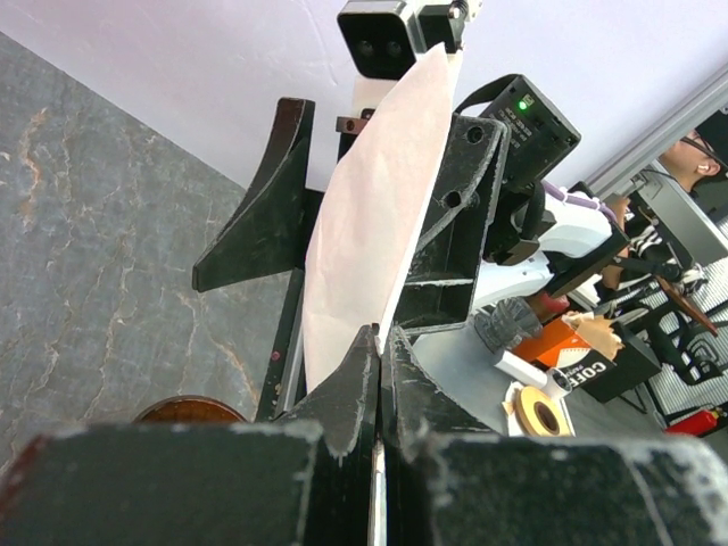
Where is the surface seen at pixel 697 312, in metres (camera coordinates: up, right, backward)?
(-0.254, 2.158, -3.048)

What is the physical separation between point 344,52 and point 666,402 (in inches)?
162.15

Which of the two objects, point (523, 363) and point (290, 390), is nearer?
point (290, 390)

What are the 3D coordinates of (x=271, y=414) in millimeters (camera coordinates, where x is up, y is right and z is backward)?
(-145, -94, -507)

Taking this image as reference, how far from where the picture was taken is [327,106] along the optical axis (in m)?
0.69

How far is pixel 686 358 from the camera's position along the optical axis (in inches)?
137.68

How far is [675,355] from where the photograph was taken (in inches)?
135.41

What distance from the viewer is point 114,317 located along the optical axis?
1.508 ft

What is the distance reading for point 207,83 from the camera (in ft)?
2.21

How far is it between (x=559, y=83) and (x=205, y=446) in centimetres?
74.1

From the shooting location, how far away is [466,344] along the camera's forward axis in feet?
2.75

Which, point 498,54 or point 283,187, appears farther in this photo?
point 498,54

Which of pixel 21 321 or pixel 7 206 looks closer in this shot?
pixel 21 321

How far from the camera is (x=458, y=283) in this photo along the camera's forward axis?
235 mm

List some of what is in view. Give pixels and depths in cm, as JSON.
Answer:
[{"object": "filter", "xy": [375, 217], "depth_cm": 16.2}]

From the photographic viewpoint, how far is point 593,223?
0.51m

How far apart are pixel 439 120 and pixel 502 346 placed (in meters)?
0.75

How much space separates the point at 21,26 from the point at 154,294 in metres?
0.39
